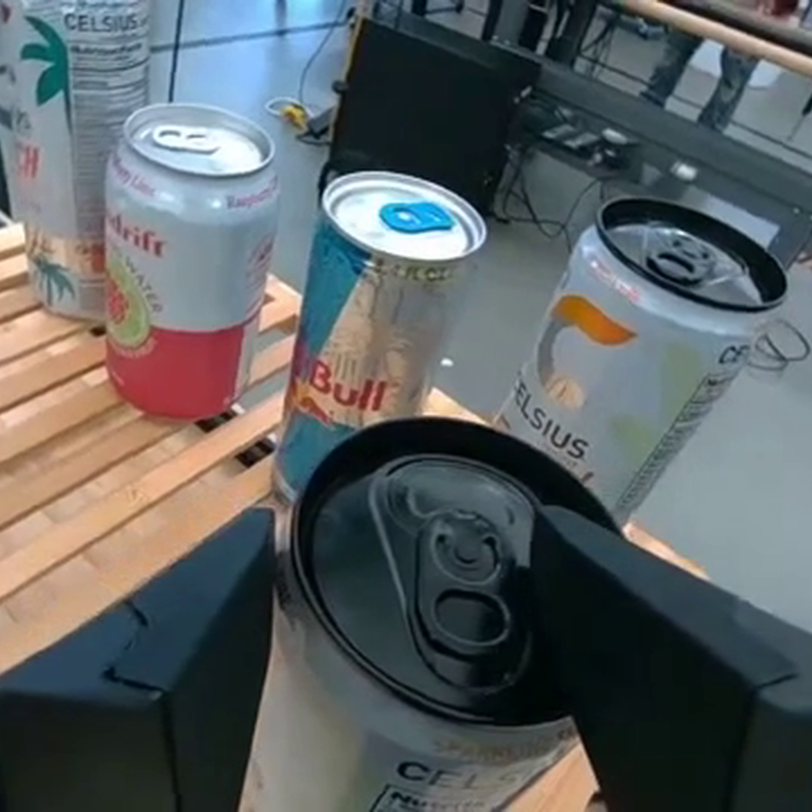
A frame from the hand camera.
Input: Looking at the gripper camera image, is the red-and-white can at (192, 183) wider than 9.9 centimetres? Yes or no?
Output: No.
Input: If the red-and-white can at (192, 183) were slid to the pale can at (75, 41), which way would it move in the image, down or up?
Output: up
Input: Moving the pale can at (75, 41) toward the black-topped can at (418, 713): is that a move to the left or to the right in this view?
Output: right
Input: Direction check: does moving the black-topped can at (418, 713) to the red-and-white can at (192, 183) mean going left or right in the image?
Output: left
Input: The black-topped can at (418, 713) is fixed. To meet it, should the pale can at (75, 41) go farther from the camera or closer to the camera? Reply with one of those two words.
Output: closer
Input: Hey, in this wrist-cam shot, is the pale can at (75, 41) down or up from the black-topped can at (418, 713)?
Output: up
Input: To reach the black-topped can at (418, 713), which is stationary, would the red-and-white can at (192, 183) move closer to the camera or farther from the camera?
Output: closer
